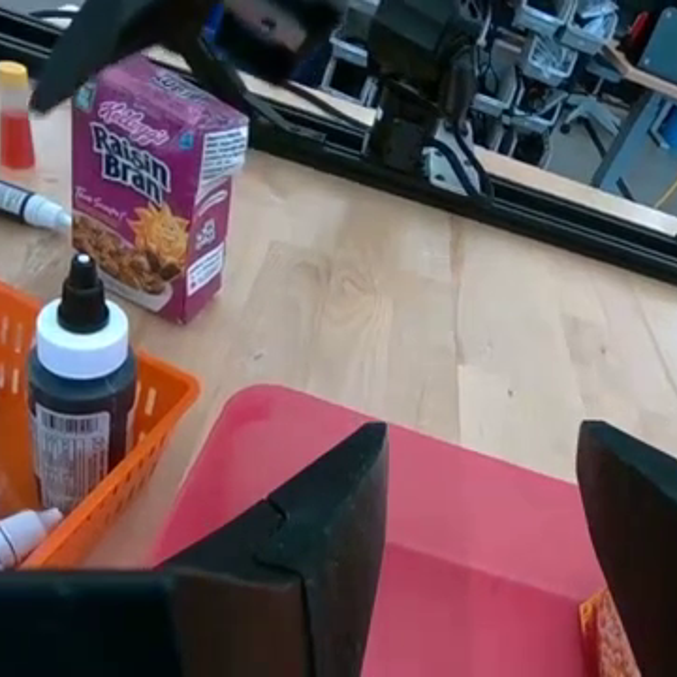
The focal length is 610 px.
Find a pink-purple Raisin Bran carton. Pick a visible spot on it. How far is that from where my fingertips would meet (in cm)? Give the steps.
Where the fingertips would meet: pixel (482, 444), depth ≈ 10.9 cm
Pink-purple Raisin Bran carton: pixel (158, 132), depth ≈ 27.7 cm
Ahead = object depth - fingertip depth = 27.7 - 10.9 = 16.8 cm
Right of the fingertips ≈ -13.2 cm
Down from the fingertips ≈ -11.4 cm
Distance = √(ahead² + right² + down²) = √(16.8² + (-13.2)² + (-11.4)²) = 24.2 cm
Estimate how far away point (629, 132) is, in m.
2.50
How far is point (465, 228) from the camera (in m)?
0.56
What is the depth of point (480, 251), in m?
0.54
